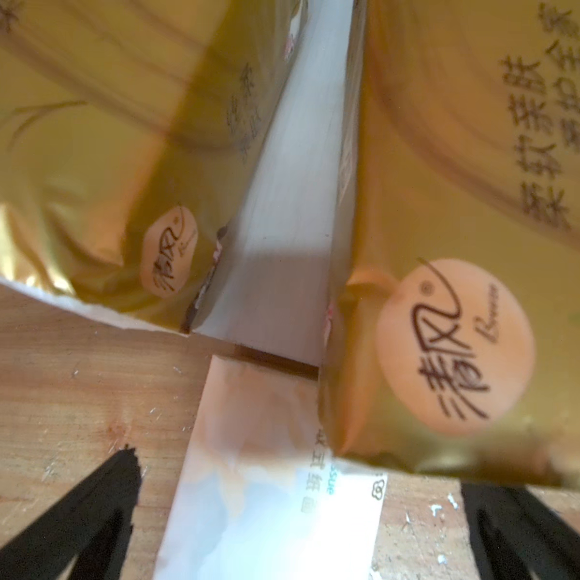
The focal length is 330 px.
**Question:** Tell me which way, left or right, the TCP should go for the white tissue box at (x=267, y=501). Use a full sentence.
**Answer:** Relative to my fingers, the white tissue box at (x=267, y=501) is on my left.

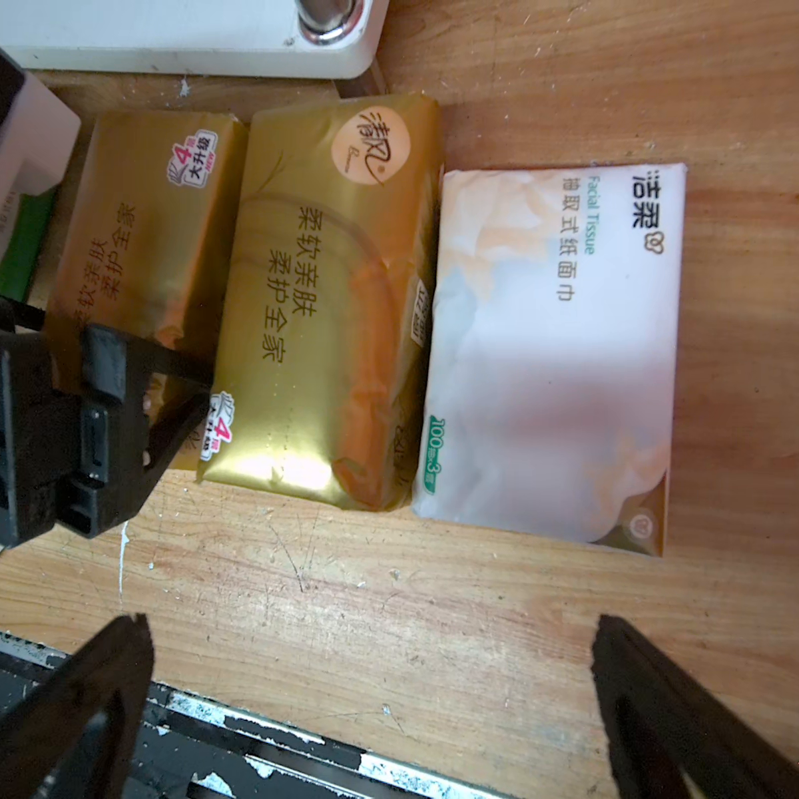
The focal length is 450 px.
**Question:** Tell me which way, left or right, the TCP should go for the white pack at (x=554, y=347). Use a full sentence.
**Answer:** Relative to my fingers, the white pack at (x=554, y=347) is on my right.

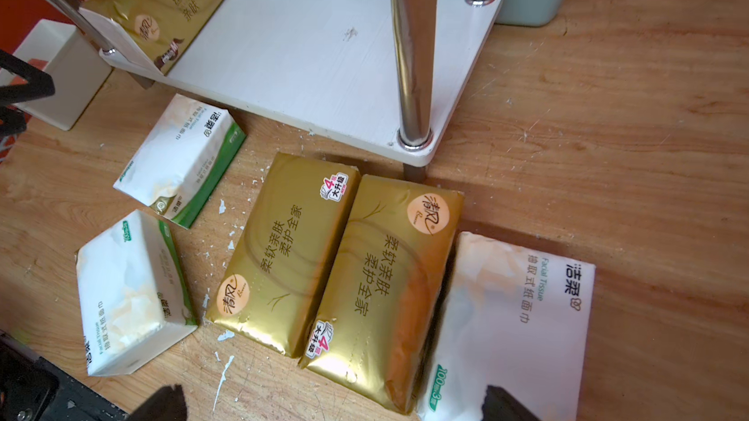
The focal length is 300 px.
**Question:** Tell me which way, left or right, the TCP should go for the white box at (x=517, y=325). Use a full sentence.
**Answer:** Relative to my fingers, the white box at (x=517, y=325) is on my right.

